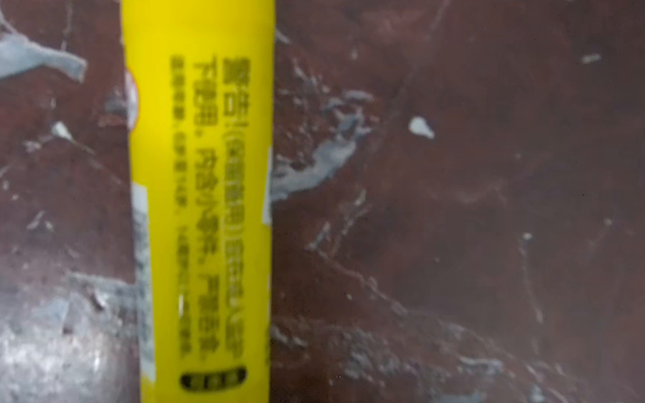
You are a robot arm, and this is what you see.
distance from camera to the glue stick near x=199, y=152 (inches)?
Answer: 2.6 inches
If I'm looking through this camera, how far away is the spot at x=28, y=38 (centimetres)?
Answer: 7.8 centimetres
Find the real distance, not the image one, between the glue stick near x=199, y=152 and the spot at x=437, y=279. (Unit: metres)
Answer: 0.065 metres
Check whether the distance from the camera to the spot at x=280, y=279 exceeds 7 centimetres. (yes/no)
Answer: yes
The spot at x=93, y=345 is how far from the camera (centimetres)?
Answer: 9.2 centimetres
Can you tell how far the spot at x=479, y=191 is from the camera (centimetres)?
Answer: 10.5 centimetres
